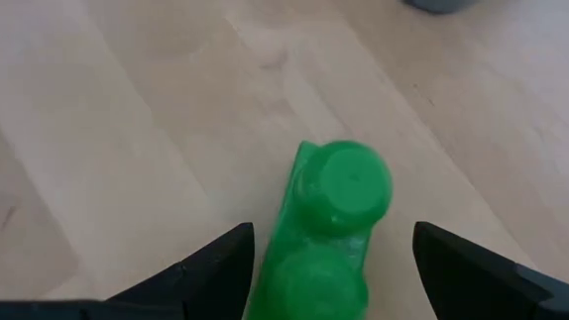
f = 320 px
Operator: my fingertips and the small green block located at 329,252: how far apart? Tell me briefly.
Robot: approx 0.8 inches
